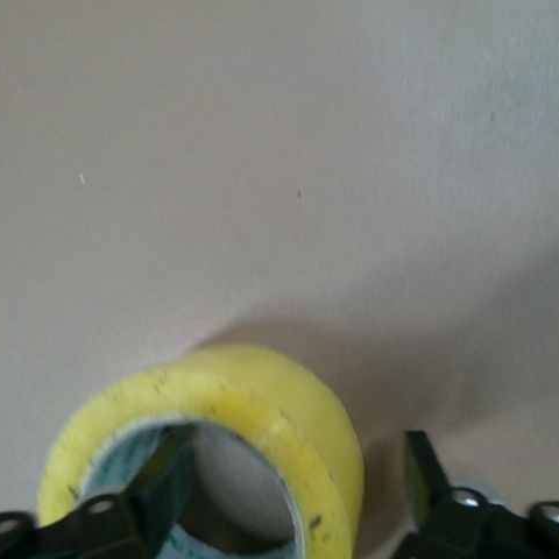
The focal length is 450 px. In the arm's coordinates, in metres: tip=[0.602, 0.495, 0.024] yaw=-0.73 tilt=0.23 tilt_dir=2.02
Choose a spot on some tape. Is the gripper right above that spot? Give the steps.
Tape: at (256, 397)
Going straight down, the gripper lands at: (297, 445)
Error right in the picture: about -0.006 m
Error up in the picture: about 0.024 m
Picture right, in the arm's axes = (cos(yaw), sin(yaw)) = (cos(-0.73), sin(-0.73)) = (0.745, -0.667)
Picture up, in the arm's axes = (-sin(yaw), cos(yaw)) = (0.667, 0.745)
Move = error right * picture right + error up * picture up = -0.006 * (0.745, -0.667) + 0.024 * (0.667, 0.745) = (0.012, 0.022) m
New position = tip + move = (0.602, 0.495) + (0.012, 0.022) = (0.614, 0.517) m
Distance to move = sqrt(0.012^2 + 0.022^2) = 0.025 m
Lined up (within 0.02 m)? 0.025 >= 0.02, so no
